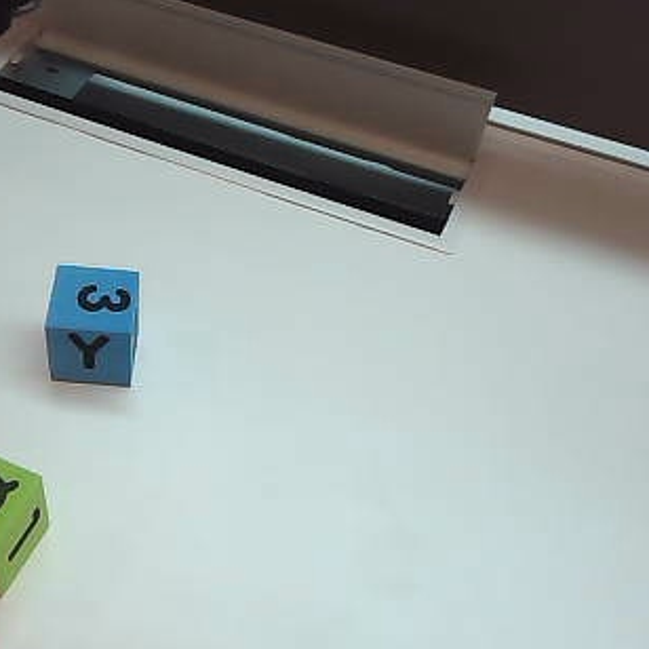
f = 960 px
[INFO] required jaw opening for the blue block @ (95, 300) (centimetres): 5.2
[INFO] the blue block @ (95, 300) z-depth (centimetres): 56.3
